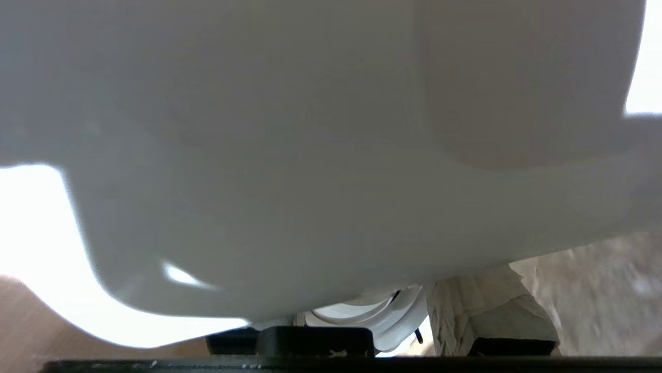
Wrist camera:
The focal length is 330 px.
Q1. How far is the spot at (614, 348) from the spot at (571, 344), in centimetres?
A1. 4 cm

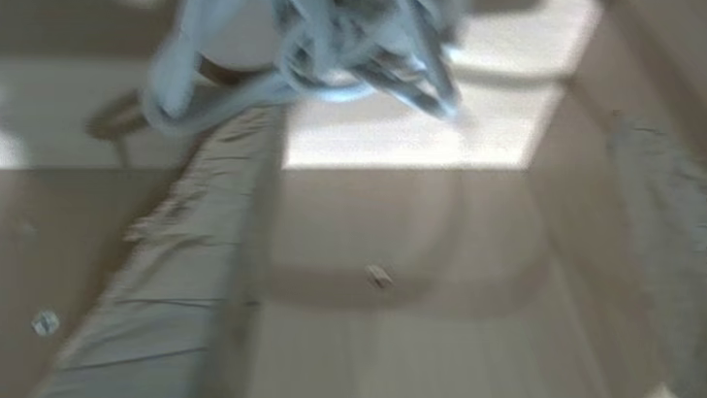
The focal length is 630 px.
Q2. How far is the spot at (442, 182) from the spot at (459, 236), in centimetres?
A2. 3 cm

